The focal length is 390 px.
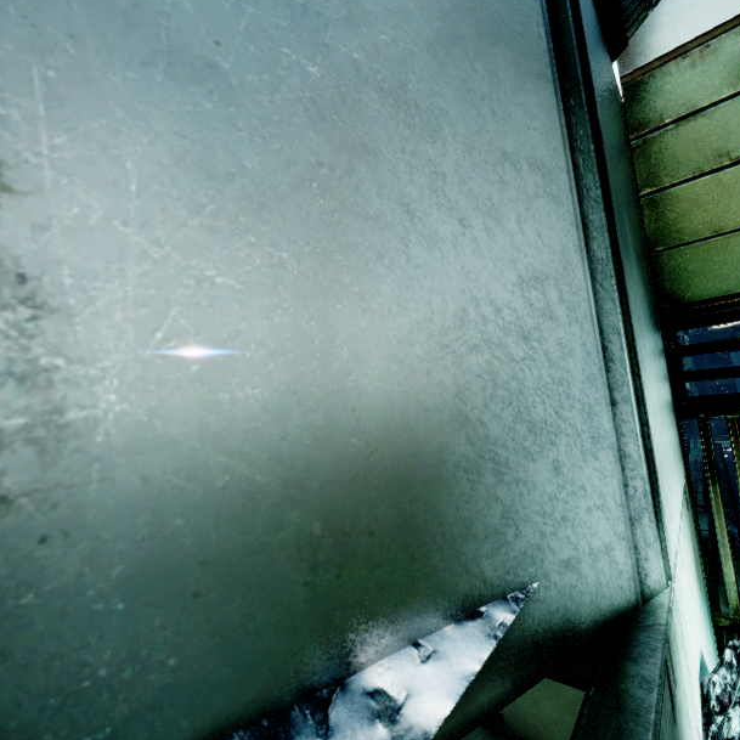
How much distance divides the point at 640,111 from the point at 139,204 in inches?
142

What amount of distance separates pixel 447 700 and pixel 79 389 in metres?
0.81

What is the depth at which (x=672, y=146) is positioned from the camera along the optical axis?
276 centimetres

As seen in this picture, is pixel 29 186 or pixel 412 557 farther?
pixel 412 557

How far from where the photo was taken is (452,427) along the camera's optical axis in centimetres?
96

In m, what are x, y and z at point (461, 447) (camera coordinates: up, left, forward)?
(-0.19, -0.23, 0.96)

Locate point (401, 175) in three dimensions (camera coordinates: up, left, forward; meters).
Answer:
(0.48, -0.08, 0.97)

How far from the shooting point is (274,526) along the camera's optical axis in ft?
2.36

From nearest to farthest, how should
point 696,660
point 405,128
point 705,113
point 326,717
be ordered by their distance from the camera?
point 326,717
point 405,128
point 696,660
point 705,113

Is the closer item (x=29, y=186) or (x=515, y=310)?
(x=29, y=186)

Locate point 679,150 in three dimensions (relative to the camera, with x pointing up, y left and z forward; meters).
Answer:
(1.53, -2.16, 2.74)

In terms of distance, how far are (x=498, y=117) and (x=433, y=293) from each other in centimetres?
65

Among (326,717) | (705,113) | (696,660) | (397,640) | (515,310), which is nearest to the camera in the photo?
(326,717)

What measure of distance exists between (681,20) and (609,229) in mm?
2625

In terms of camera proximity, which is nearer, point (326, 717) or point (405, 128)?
point (326, 717)

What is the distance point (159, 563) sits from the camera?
2.05 ft

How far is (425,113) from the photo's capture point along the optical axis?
104cm

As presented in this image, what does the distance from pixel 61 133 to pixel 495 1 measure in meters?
1.34

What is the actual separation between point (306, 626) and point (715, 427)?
2493cm

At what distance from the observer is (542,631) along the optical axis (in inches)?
40.3

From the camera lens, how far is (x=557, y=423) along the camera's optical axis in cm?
115

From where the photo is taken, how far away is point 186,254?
70 cm

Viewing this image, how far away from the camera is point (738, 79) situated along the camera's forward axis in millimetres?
2540
